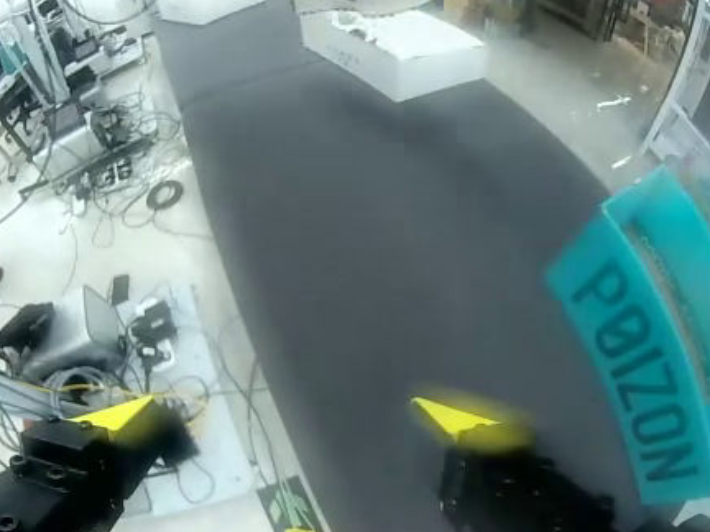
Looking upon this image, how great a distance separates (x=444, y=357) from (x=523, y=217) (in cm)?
27.1

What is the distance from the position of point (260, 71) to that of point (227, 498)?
1174 mm

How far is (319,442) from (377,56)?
2.196 ft

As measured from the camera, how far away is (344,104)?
25.20 inches

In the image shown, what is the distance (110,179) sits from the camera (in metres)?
1.538

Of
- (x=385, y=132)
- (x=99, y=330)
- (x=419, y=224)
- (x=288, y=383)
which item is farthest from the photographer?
(x=99, y=330)

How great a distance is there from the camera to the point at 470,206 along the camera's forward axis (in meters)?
0.513

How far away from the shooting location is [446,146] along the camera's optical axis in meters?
0.581

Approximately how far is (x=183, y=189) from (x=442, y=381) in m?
1.550

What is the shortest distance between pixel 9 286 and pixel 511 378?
2.246 m

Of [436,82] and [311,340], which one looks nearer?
[311,340]

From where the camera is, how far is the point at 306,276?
1.451ft

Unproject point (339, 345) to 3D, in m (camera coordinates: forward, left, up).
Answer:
(0.399, 0.017, -0.093)

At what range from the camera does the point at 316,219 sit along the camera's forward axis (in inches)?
19.23

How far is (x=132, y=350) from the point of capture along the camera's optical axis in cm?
98.2

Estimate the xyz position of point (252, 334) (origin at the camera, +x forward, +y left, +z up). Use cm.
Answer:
(40.4, 12.4, -8.4)

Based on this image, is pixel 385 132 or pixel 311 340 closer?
pixel 311 340

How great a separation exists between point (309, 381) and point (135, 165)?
72.61 inches

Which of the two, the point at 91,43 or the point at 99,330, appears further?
the point at 91,43

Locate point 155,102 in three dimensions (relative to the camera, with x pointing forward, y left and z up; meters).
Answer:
(1.921, 1.325, 1.166)

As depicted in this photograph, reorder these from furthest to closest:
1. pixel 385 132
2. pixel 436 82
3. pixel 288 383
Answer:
pixel 436 82, pixel 385 132, pixel 288 383

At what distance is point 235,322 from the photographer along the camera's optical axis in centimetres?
117.0

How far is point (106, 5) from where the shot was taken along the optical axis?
2422mm
